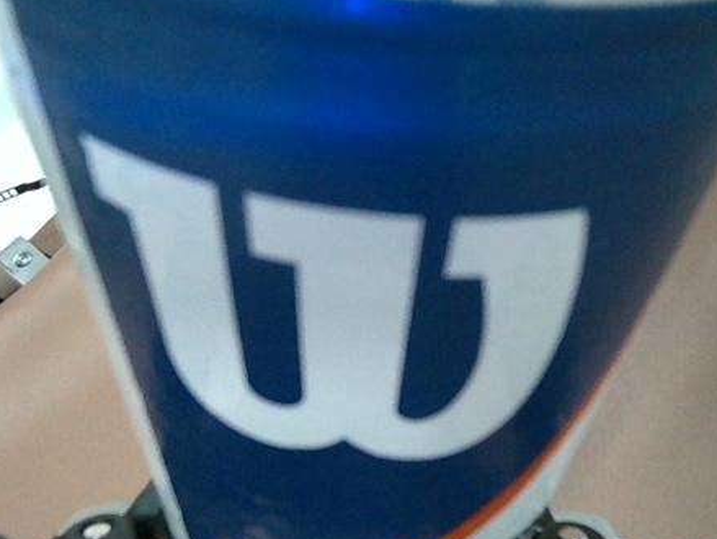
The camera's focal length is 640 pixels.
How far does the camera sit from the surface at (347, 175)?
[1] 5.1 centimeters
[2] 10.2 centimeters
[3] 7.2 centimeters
1
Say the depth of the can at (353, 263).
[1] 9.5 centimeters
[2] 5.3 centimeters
2
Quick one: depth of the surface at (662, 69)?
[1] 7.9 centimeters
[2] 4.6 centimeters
1
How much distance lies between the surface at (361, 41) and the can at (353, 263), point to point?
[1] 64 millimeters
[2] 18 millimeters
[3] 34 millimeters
2
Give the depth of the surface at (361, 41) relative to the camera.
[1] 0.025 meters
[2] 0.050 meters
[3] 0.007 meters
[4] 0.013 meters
2
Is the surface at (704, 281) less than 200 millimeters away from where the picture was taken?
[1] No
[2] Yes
1
